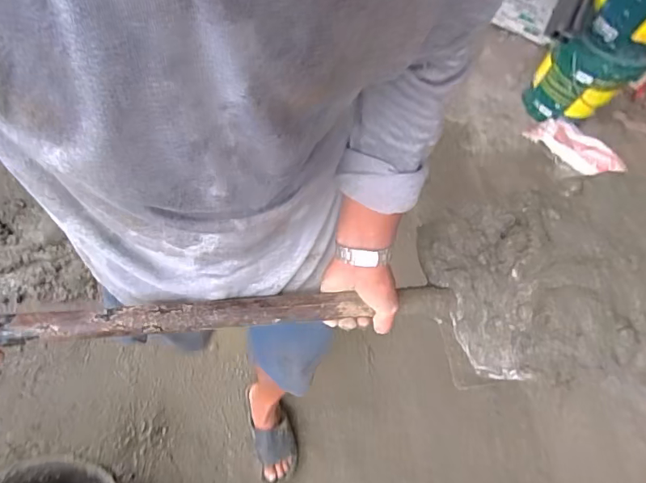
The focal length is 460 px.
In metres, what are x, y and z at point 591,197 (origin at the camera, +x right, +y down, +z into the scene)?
(0.309, -0.048, 0.606)

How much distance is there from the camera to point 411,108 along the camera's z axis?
17.87 inches

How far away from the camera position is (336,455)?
4.003 feet

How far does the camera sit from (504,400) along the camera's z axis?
1358 mm

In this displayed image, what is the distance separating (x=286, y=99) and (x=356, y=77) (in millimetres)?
49

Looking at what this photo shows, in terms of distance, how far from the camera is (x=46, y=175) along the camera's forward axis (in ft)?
1.17

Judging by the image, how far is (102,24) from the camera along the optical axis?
187 millimetres

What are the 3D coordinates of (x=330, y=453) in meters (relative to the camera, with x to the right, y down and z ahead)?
(0.015, 0.577, 1.218)

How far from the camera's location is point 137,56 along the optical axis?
20.7 cm

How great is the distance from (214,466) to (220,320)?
81.3cm

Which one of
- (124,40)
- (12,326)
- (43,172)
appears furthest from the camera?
(12,326)

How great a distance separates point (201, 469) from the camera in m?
1.13

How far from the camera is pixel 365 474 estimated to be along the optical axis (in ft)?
3.97

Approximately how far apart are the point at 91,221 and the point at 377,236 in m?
0.29

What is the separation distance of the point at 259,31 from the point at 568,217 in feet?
1.66

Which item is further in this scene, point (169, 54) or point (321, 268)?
point (321, 268)

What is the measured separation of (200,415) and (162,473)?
174mm

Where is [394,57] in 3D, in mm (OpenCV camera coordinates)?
(40, -109, 298)

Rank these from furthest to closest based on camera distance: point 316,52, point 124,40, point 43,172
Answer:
point 43,172 → point 316,52 → point 124,40

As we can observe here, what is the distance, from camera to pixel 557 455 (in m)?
1.31

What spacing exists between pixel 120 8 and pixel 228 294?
0.39 m

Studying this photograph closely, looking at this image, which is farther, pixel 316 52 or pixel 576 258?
pixel 576 258

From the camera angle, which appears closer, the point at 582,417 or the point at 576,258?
the point at 576,258
